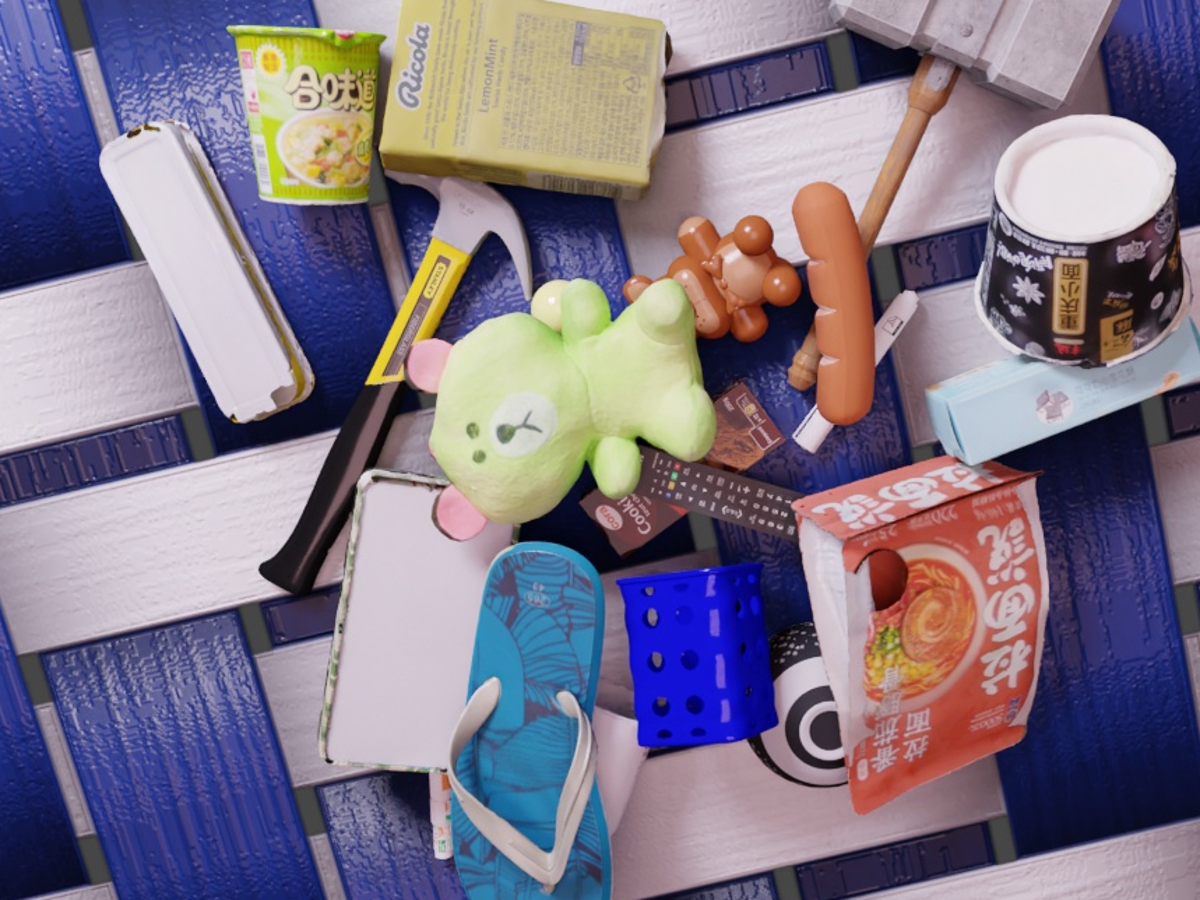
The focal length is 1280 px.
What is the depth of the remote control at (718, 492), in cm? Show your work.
Edges: (641, 470), (796, 518)
Actual size across the line of sight ≈ 11.1 cm
Size in pixels = sqrt((796 - 641)^2 + (518 - 470)^2) = 162 px
Depth = focal length * actual size / size in pixels = 1280 * 11.1 / 162 = 87.7 cm
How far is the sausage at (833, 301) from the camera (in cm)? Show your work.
Edges: (820, 181), (850, 424)
Actual size across the line of sight ≈ 16.1 cm
Size in pixels = sqrt((850 - 820)^2 + (424 - 181)^2) = 245 px
Depth = focal length * actual size / size in pixels = 1280 * 16.1 / 245 = 84.1 cm
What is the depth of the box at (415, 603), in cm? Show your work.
Edges: (440, 479), (394, 770)
Actual size across the line of sight ≈ 20.4 cm
Size in pixels = sqrt((440 - 394)^2 + (770 - 479)^2) = 295 px
Depth = focal length * actual size / size in pixels = 1280 * 20.4 / 295 = 88.5 cm
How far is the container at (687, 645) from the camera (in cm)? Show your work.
Edges: (689, 569), (711, 744)
Actual size across the line of sight ≈ 12.0 cm
Size in pixels = sqrt((711 - 689)^2 + (744 - 569)^2) = 176 px
Depth = focal length * actual size / size in pixels = 1280 * 12.0 / 176 = 87.3 cm
